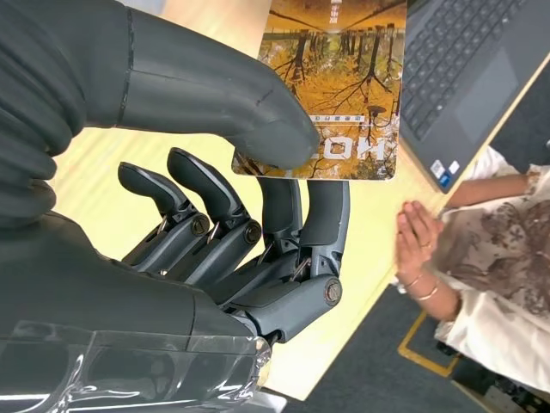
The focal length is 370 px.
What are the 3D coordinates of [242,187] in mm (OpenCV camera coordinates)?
(-32, -20, 387)

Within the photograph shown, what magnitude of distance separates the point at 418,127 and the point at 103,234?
0.38m

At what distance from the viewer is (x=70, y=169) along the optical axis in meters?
0.31

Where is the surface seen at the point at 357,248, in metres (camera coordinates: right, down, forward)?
(0.109, 0.055, 0.477)

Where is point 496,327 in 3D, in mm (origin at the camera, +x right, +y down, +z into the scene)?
(413, 226, 650)

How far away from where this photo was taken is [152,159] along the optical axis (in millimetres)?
341

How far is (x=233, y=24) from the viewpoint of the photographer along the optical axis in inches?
13.43

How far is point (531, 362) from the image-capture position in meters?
0.61

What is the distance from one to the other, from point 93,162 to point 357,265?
0.33 metres

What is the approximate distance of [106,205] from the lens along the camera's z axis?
0.33 metres

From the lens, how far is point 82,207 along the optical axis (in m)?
0.32

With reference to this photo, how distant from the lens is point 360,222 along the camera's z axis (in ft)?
1.54

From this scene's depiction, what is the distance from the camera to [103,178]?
32.6cm

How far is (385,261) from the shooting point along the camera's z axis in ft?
1.68
